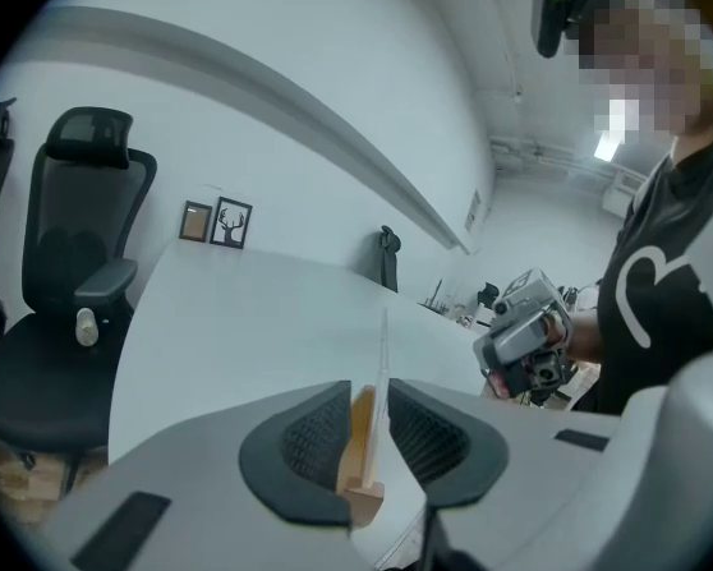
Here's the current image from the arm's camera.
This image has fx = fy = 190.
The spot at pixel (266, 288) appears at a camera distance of 46.9 cm.
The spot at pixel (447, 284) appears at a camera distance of 256.3 cm.
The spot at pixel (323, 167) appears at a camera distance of 88.8 cm.
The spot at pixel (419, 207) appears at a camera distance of 152.4 cm.
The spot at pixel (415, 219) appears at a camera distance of 156.1 cm.
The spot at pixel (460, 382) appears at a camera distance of 32.1 cm.
